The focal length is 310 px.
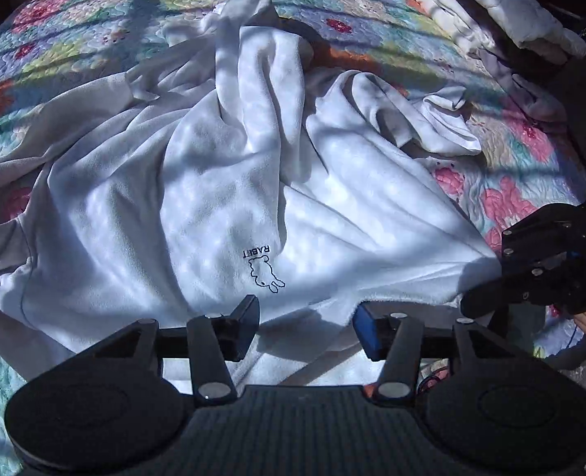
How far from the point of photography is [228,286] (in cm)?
22.5

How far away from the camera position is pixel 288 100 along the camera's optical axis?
286mm

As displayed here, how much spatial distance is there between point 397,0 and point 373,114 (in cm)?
58.0

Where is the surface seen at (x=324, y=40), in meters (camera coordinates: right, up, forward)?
(0.045, 0.302, 0.399)

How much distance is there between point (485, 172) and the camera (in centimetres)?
36.5

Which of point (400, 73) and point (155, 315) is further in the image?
point (400, 73)

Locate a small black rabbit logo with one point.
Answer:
[264,270]

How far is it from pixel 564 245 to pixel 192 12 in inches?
22.28

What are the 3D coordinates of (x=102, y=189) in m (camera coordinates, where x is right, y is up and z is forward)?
(-0.159, 0.040, 0.219)

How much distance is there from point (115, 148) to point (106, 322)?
0.532 feet

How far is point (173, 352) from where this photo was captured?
0.298ft

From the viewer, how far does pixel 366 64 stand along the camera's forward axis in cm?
39.4

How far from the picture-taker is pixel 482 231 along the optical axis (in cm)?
32.9

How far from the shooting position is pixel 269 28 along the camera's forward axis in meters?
0.29

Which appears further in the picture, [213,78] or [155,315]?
[213,78]

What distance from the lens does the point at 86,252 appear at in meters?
0.21

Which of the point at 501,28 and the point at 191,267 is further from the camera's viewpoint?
the point at 501,28

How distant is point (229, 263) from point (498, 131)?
0.47 m

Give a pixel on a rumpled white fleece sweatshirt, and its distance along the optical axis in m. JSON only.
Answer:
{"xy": [200, 191], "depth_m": 0.252}
